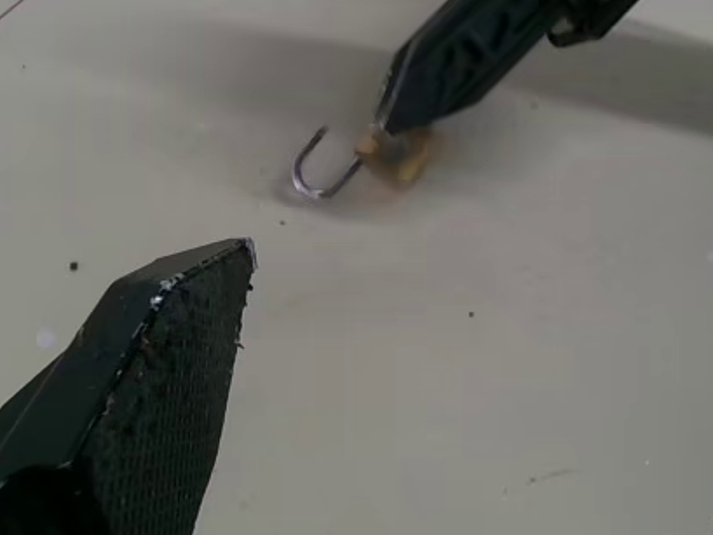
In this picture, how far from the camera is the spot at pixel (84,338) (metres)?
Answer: About 0.071 metres.
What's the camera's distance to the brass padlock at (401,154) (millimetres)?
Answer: 242 millimetres or so.
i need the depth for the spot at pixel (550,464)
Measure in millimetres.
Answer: It's 179 millimetres away.
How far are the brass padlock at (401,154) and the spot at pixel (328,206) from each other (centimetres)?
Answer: I'd say 3.5 centimetres.
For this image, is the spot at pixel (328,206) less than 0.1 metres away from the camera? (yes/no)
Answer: no
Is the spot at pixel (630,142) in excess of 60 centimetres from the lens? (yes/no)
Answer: no
